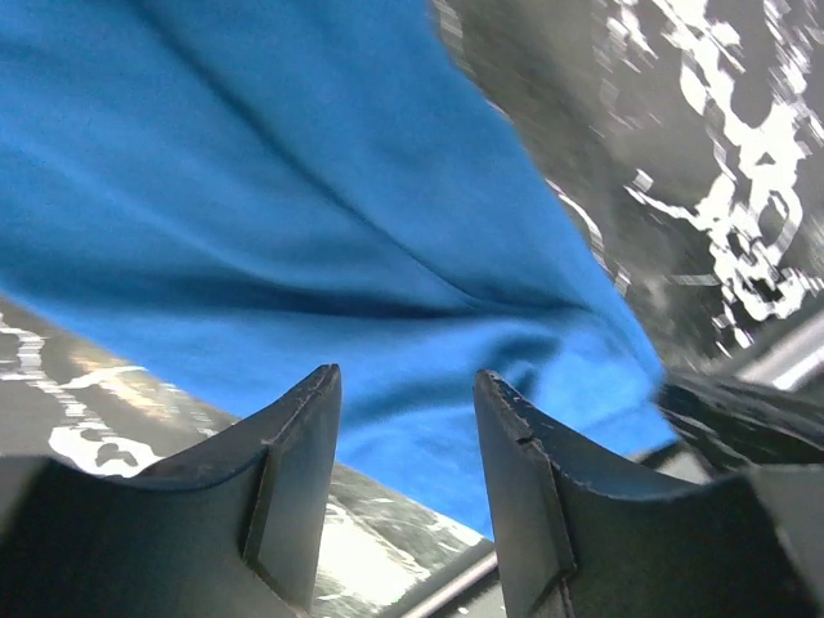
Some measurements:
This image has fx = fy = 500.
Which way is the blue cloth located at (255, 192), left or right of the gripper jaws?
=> left
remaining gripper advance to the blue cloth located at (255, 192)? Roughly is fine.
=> about 7 cm
